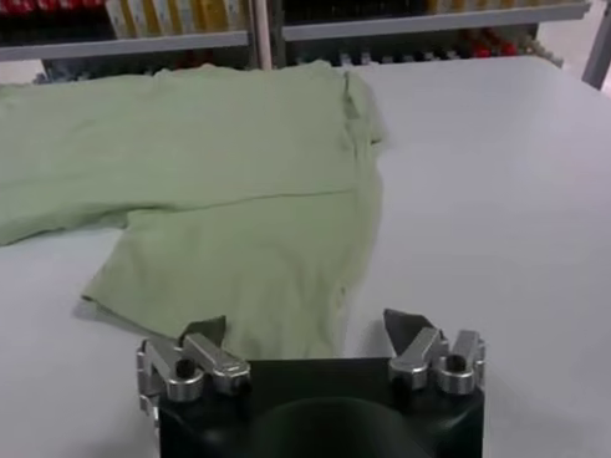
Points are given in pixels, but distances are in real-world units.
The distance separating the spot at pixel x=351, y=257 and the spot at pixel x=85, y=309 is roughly 0.18 m.
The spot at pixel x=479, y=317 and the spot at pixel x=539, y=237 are 0.09 m apart.
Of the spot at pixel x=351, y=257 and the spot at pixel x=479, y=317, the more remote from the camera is the spot at pixel x=351, y=257.
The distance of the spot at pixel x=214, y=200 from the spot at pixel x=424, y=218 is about 0.17 m.
